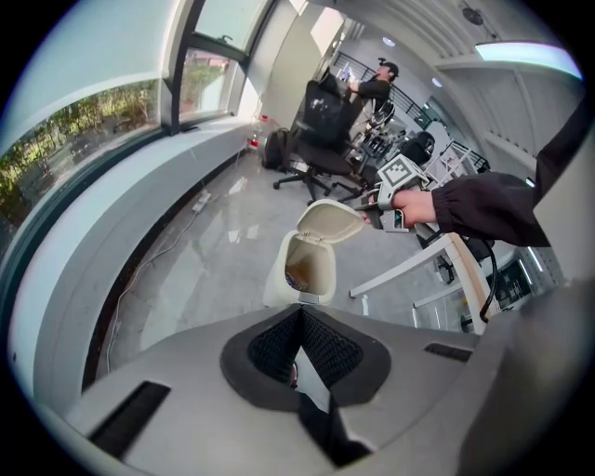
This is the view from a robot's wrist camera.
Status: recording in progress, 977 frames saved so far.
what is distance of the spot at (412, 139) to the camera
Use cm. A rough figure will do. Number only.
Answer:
86
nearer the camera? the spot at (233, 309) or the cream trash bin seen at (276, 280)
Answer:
cream trash bin seen at (276, 280)
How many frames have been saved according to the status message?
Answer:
The status message says 977 frames have been saved.
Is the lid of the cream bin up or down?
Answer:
The bin's lid is up, so the bin is open.
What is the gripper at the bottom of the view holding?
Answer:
Nothing
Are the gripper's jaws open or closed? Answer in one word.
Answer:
Open
